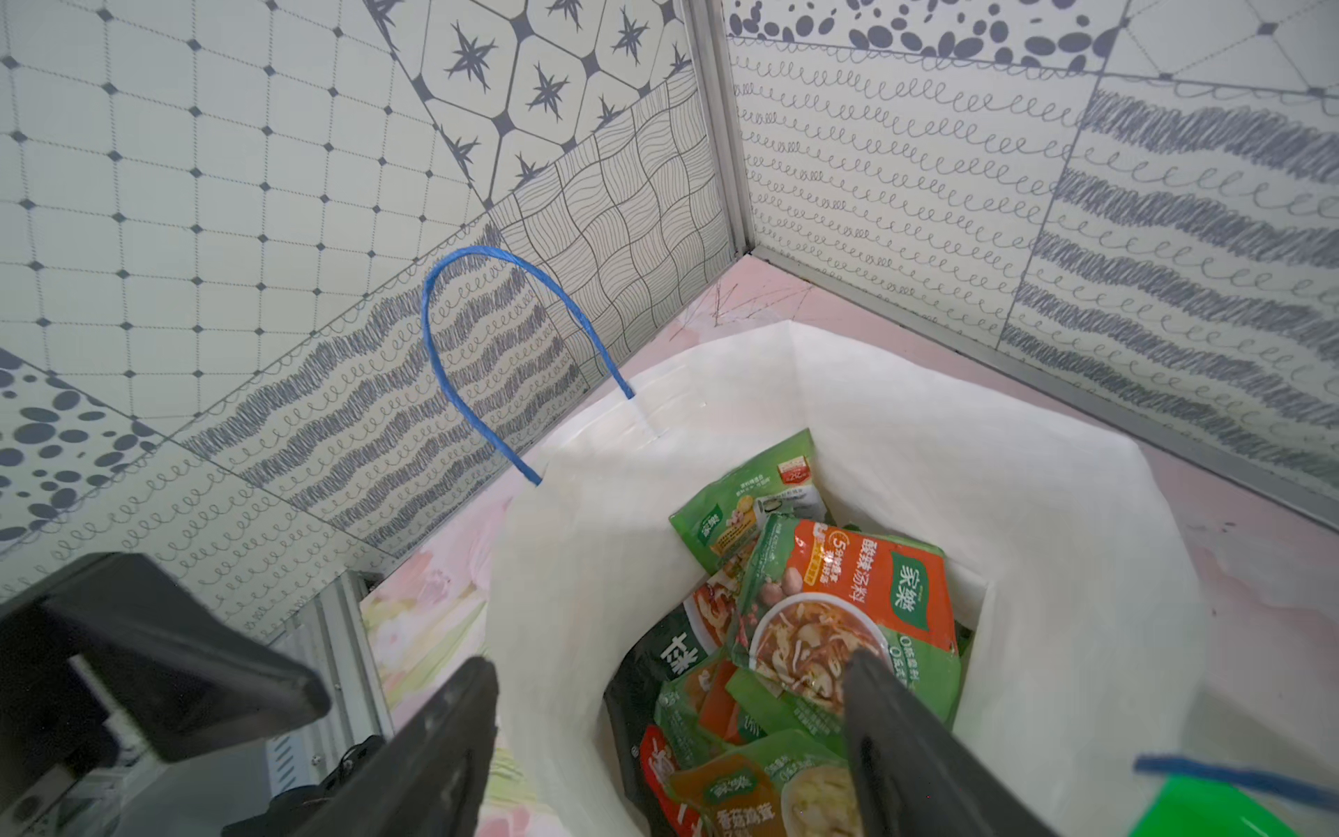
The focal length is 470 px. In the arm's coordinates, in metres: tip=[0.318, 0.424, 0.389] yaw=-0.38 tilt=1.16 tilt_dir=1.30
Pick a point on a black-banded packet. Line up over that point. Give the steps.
Black-banded packet: at (670, 656)
Where the gripper would land: (771, 777)
Gap right in the picture ≈ -0.073 m
Gap up in the picture ≈ 0.076 m
Picture right, in the arm's axes = (cos(yaw), sin(yaw)) = (cos(-0.38), sin(-0.38)) = (0.929, -0.371)
Picture up, in the arm's axes = (-sin(yaw), cos(yaw)) = (0.371, 0.929)
Move = gap right × picture right + gap up × picture up = -0.073 × (0.929, -0.371) + 0.076 × (0.371, 0.929) = (-0.040, 0.098) m
Goal = tip + move = (0.318, 0.424) + (-0.040, 0.098) = (0.278, 0.522) m
Length of the move = √((-0.040)² + 0.098²) = 0.106 m
Already lined up (within 0.02 m)? 0.106 ≥ 0.02, so no
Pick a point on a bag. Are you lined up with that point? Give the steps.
Bag: at (1050, 579)
Where the gripper would land: (771, 777)
Gap right in the picture ≈ 0.160 m
Gap up in the picture ≈ 0.070 m
Picture right, in the arm's axes = (cos(yaw), sin(yaw)) = (cos(-0.38), sin(-0.38)) = (0.929, -0.371)
Picture up, in the arm's axes = (-sin(yaw), cos(yaw)) = (0.371, 0.929)
Move = gap right × picture right + gap up × picture up = 0.160 × (0.929, -0.371) + 0.070 × (0.371, 0.929) = (0.175, 0.006) m
Goal = tip + move = (0.318, 0.424) + (0.175, 0.006) = (0.493, 0.430) m
Length of the move = √(0.175² + 0.006²) = 0.175 m
Lined up (within 0.02 m)? 0.175 ≥ 0.02, so no
